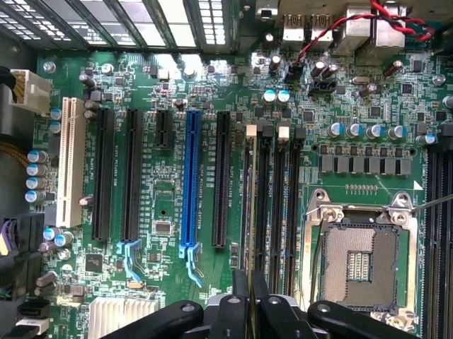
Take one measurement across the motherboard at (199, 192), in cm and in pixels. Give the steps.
Real span ~ 27.0 cm
Edge pixels: (27, 195), (424, 190)
Span in the image = sqrt((424 - 27)**2 + (195 - 190)**2) = 397 px
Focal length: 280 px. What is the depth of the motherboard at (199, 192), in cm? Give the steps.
Distance = focal length * real span / span in the image = 280 * 27.0 / 397 = 19.0 cm
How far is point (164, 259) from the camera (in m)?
0.19
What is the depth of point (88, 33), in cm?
17.7
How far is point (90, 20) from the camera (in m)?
0.16
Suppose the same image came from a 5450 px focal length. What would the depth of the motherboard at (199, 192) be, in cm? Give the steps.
Distance = focal length * real span / span in the image = 5450 * 27.0 / 397 = 370.7 cm
